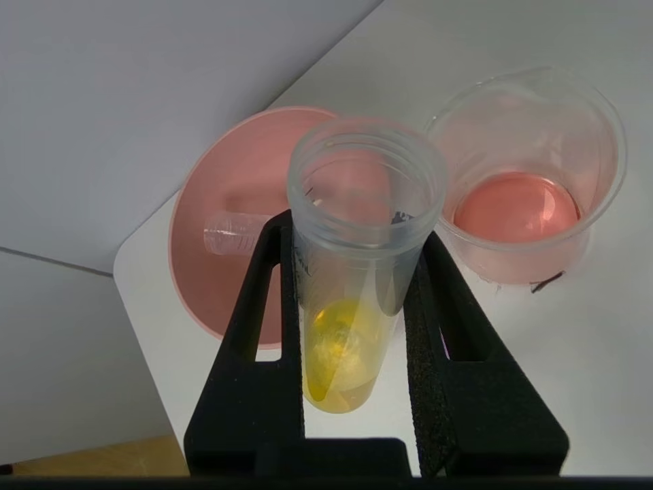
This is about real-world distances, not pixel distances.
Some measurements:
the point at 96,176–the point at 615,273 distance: 14.0 inches
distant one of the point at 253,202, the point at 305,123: The point at 253,202
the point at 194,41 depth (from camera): 11.6 inches
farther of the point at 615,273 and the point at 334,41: The point at 334,41
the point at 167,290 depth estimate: 14.6 inches
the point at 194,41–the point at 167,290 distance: 7.9 inches
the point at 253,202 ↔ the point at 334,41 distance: 6.2 inches
